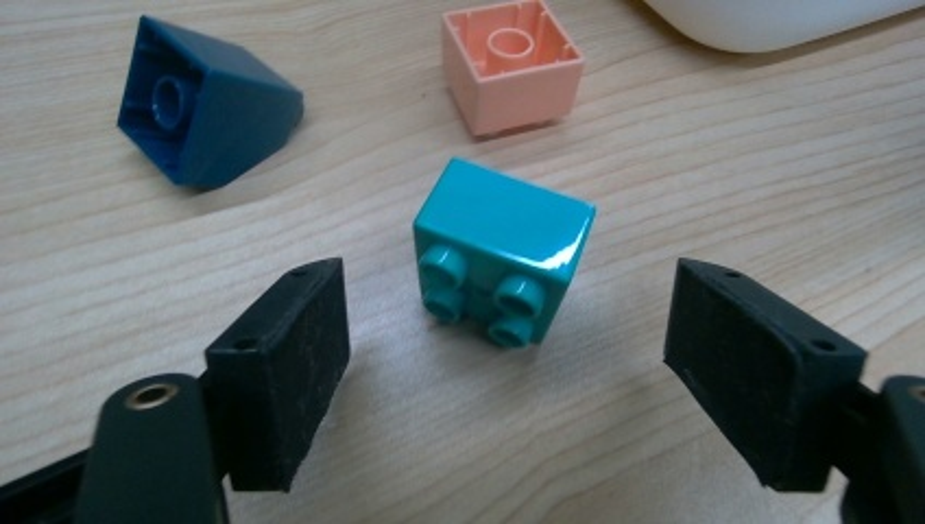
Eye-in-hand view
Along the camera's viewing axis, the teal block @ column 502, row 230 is 9.1 cm out.
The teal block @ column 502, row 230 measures 3.2 cm across.
